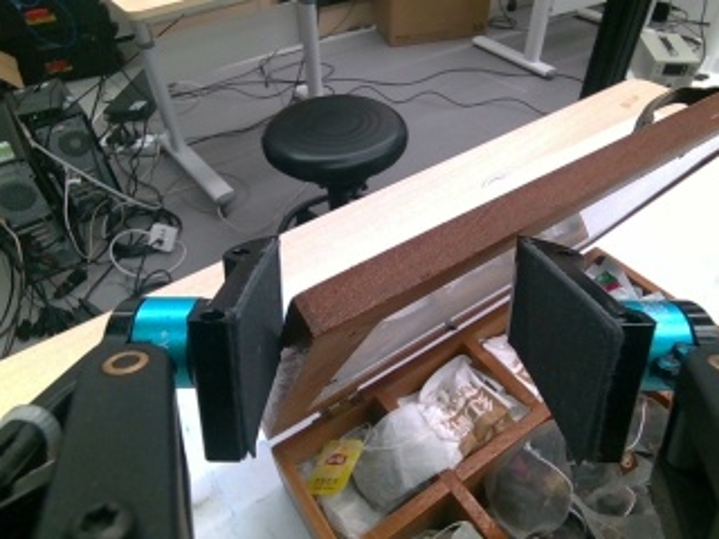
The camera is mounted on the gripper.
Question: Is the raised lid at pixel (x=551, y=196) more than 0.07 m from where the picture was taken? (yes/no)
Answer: yes

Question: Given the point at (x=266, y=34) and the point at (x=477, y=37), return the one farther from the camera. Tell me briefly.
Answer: The farther one is the point at (x=477, y=37).

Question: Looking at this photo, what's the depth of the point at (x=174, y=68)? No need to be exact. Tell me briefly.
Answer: About 2.0 m.

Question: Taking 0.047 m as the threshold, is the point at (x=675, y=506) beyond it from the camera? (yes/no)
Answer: yes

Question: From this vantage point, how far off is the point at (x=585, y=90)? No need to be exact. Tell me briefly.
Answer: It's roughly 1.4 m from the lens.

